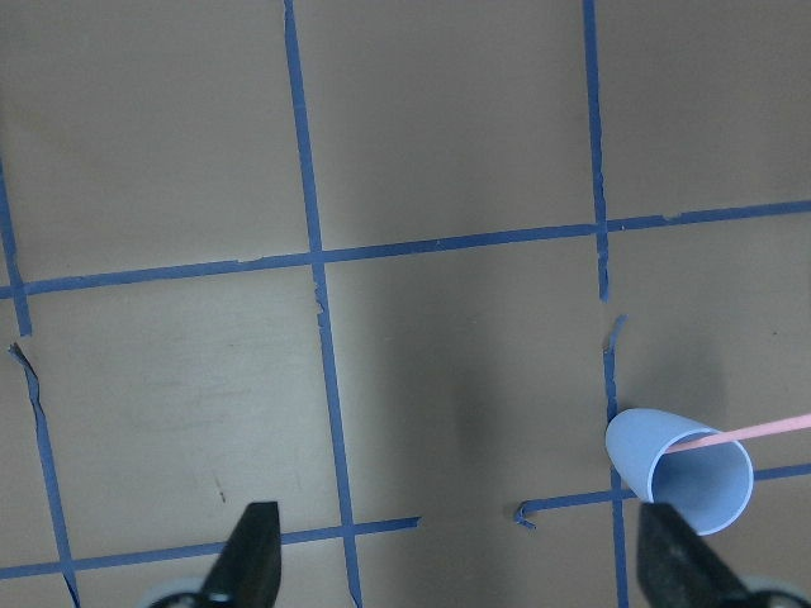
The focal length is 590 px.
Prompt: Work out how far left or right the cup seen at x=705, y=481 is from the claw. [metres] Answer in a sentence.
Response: The left-right offset of the cup seen at x=705, y=481 with respect to the end effector is 0.22m to the right.

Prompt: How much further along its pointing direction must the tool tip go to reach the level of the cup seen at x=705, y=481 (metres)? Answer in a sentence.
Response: The gripper's remaining advance to be level with the cup seen at x=705, y=481 is 0.29m.

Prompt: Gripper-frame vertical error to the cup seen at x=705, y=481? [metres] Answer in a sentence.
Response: The gripper's vertical error to the cup seen at x=705, y=481, expressed in its own frame, is 0.11m down.

